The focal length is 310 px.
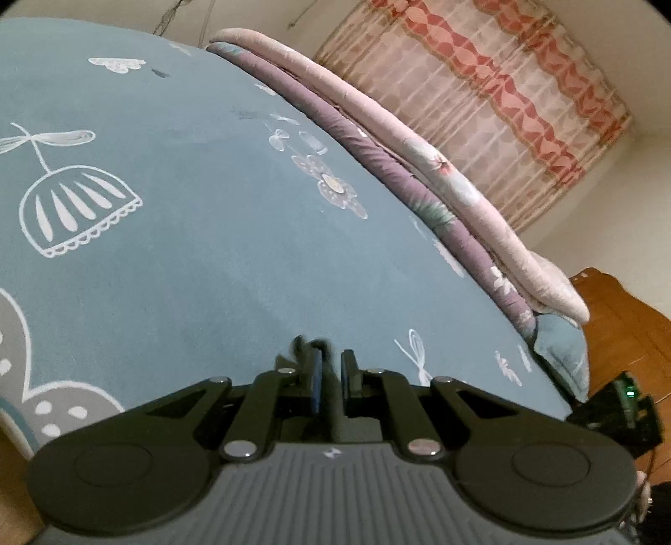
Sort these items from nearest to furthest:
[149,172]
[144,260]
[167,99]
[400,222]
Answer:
[144,260]
[149,172]
[167,99]
[400,222]

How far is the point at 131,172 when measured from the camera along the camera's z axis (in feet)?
0.700

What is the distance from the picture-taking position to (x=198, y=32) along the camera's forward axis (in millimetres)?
1147

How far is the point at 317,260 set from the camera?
330mm

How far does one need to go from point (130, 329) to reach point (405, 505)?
160 mm

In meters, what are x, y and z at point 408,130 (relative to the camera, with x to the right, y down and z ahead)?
(0.250, -0.502, 0.912)

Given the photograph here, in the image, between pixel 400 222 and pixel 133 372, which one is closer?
pixel 133 372

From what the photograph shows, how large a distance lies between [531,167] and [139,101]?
8.672 ft

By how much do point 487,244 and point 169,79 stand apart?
102.0 cm

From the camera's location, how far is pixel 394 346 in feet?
1.044

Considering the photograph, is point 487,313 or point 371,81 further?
point 371,81

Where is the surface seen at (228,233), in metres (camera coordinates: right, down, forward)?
(-0.089, -0.044, 0.257)

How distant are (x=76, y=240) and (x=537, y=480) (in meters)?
0.235

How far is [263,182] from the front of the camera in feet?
1.196

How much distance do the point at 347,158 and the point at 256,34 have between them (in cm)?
68.5

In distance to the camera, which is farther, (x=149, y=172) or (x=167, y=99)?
(x=167, y=99)

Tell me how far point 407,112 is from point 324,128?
156.4cm

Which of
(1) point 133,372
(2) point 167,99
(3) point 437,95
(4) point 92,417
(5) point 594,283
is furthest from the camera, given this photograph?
(3) point 437,95

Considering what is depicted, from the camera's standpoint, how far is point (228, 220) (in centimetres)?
26.8

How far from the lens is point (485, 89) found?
1.866m

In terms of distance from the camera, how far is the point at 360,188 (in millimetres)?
677

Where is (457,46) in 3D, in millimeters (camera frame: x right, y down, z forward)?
(966, -1832, 1752)

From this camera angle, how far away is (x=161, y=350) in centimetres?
15.2
